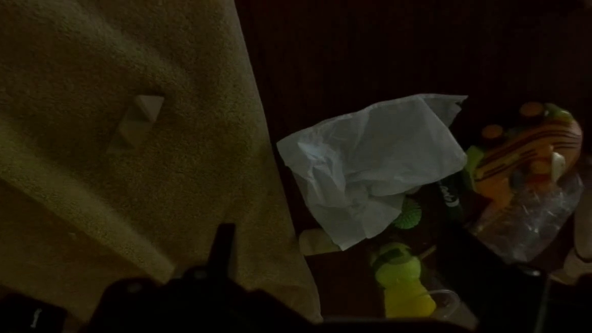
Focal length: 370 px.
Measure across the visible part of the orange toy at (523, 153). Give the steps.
Actual size ≈ 8.0 cm
Opposite edges: (510, 130), (545, 190)
Size in pixels = sqrt((545 - 510)^2 + (190 - 130)^2) = 69 px
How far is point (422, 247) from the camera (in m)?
0.542
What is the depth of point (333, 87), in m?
0.348
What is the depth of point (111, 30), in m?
0.270
